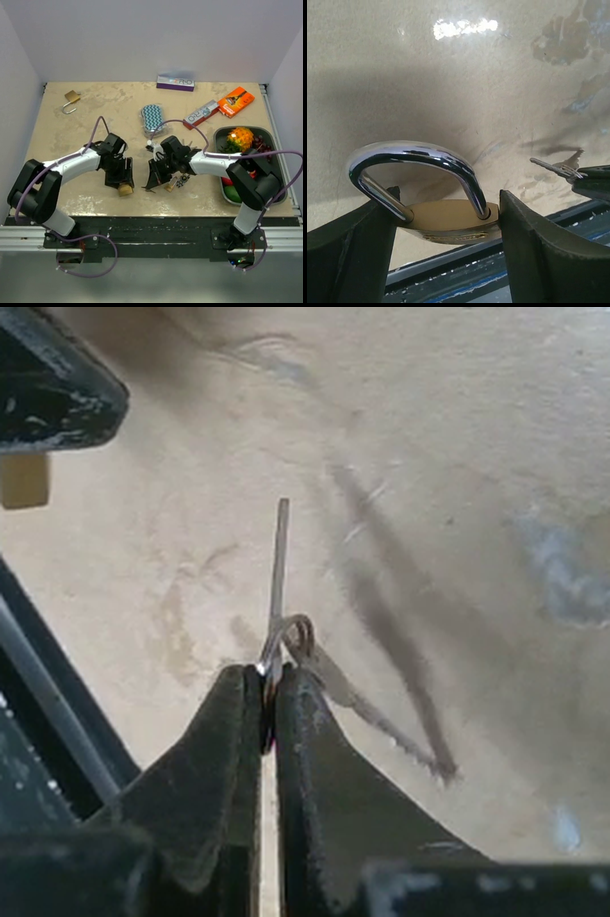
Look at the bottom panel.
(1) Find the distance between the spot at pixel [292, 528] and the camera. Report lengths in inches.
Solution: 7.0 inches
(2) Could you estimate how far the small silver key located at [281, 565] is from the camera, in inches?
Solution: 7.1 inches
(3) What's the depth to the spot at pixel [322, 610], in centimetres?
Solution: 18.0 centimetres
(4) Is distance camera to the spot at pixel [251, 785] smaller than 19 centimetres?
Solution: Yes
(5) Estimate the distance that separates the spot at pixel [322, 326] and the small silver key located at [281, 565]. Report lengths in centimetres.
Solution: 4.7 centimetres
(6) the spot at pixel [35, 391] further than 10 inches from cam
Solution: No
